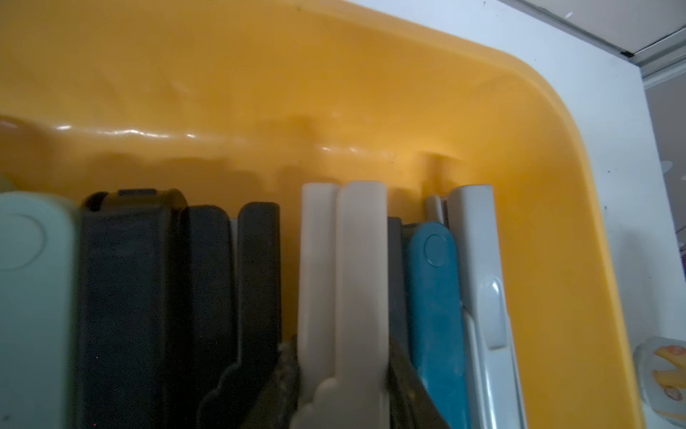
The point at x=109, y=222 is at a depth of 3.2 inches.
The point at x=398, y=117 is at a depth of 5.1 inches.
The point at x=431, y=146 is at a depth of 6.1 inches.
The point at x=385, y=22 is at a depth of 3.4 inches.
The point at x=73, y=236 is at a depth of 3.2 inches.
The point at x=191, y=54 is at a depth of 3.3 inches.
